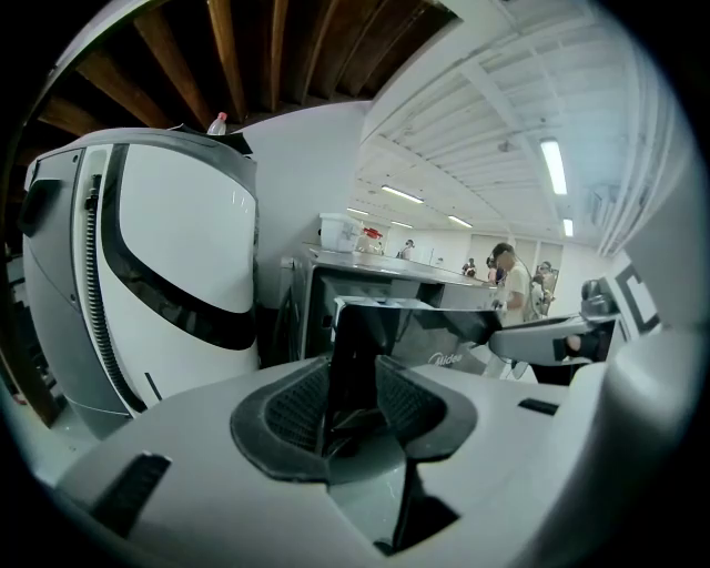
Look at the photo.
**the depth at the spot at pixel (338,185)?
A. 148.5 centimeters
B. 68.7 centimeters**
A

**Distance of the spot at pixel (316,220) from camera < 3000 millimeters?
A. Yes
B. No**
A

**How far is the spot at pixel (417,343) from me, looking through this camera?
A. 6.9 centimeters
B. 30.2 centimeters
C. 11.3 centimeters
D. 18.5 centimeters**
C

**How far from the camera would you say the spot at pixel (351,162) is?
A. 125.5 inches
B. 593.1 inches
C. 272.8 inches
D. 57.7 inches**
D

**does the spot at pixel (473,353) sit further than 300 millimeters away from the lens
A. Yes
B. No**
B

